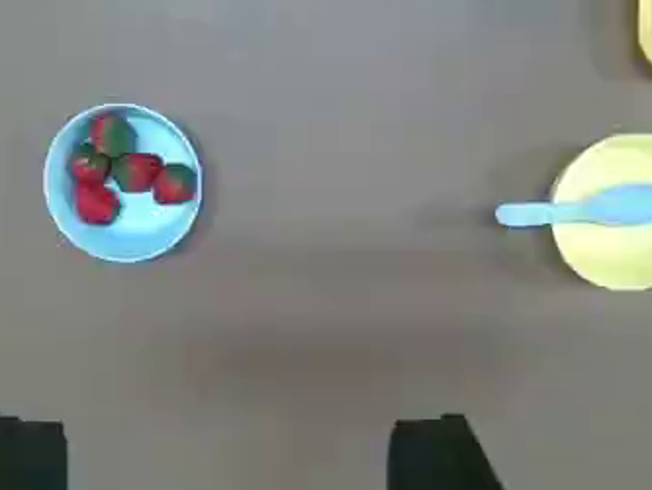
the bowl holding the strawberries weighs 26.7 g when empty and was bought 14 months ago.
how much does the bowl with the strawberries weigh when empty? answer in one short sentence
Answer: it weighs 26.7 g when empty.
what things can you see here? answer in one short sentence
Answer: there's a blue bowl of strawberries, a yellow dish with a blue utensil on it, part of another yellow item, and two dark gripper tips.
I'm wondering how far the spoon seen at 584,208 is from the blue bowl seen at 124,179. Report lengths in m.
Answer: 0.347
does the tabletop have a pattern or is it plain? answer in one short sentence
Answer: the tabletop looks plain, with just some soft shadows on it.
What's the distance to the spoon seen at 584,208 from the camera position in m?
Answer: 0.579
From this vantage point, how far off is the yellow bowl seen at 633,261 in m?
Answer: 0.604
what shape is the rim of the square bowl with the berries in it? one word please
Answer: round
